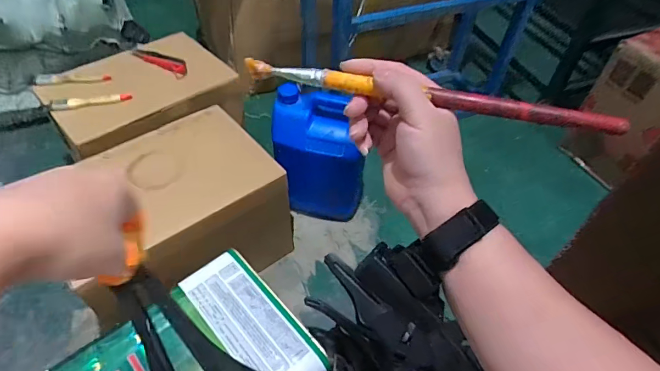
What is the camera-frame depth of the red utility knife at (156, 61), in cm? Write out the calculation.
Edges: (134, 49), (186, 74)
Real size parallel to the image plane ≈ 12.9 cm
Size in the image = √((186 − 134)² + (74 − 49)²) = 58 px
Focal length ≈ 410 px
Depth = focal length × real size / size in the image = 410 × 12.9 / 58 = 91.2 cm
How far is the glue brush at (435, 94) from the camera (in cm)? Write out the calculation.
Edges: (245, 65), (628, 130)
Real size parallel to the image plane ≈ 28.4 cm
Size in the image = √((628 − 245)² + (130 − 65)²) = 388 px
Depth = focal length × real size / size in the image = 410 × 28.4 / 388 = 30.0 cm
